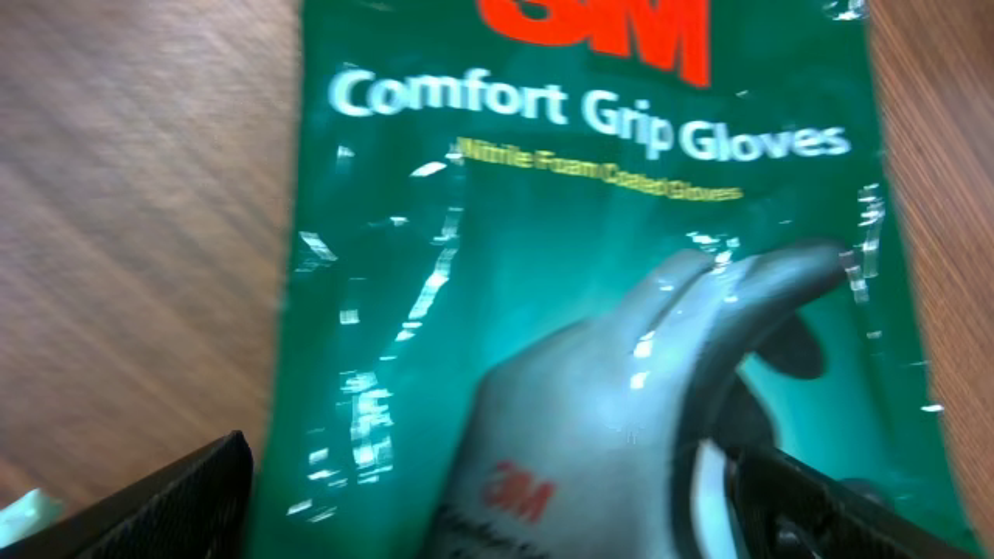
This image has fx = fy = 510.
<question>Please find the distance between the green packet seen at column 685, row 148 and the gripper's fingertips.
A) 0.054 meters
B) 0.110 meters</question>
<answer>B</answer>
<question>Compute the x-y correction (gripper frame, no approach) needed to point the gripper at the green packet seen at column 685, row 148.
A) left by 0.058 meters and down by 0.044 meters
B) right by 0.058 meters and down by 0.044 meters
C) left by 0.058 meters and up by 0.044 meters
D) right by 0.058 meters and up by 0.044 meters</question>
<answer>D</answer>
